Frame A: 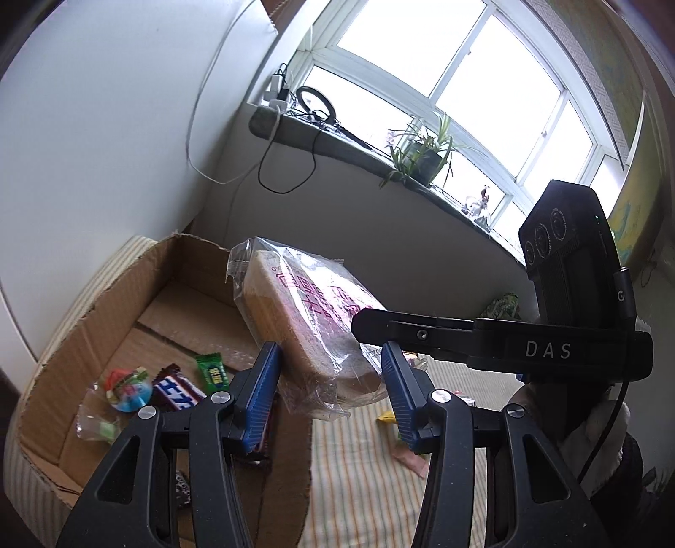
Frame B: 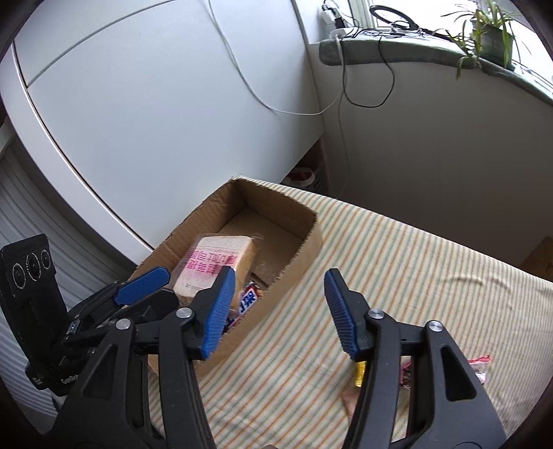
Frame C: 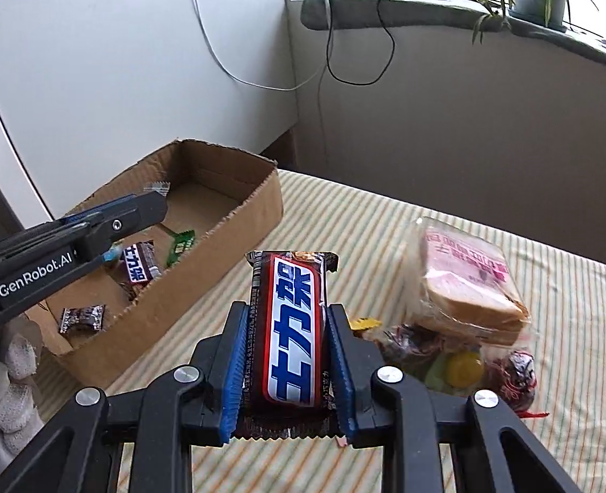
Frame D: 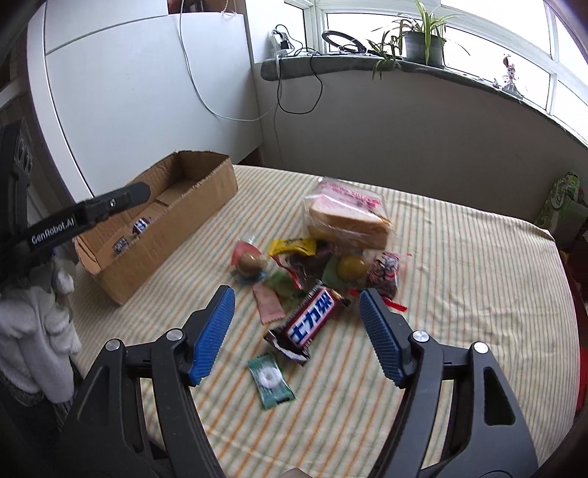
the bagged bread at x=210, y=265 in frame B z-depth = 235 mm
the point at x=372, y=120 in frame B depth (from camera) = 524 mm
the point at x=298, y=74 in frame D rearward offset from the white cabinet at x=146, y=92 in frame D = 246 mm
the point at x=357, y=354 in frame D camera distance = 168 mm
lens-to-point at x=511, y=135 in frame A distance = 1244 mm
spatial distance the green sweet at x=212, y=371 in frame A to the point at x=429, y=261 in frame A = 759 mm
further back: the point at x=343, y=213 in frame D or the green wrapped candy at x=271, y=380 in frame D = the point at x=343, y=213 in frame D
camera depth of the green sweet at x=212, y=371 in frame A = 199 mm
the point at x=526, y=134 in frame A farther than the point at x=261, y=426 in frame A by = 1147 mm
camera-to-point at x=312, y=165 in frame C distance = 863 mm
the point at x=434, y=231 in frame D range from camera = 256 mm
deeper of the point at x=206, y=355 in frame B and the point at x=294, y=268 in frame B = the point at x=294, y=268 in frame B
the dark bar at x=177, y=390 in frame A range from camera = 155 mm
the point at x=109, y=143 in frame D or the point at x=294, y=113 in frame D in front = the point at x=109, y=143 in frame D
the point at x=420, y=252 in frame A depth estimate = 792 mm
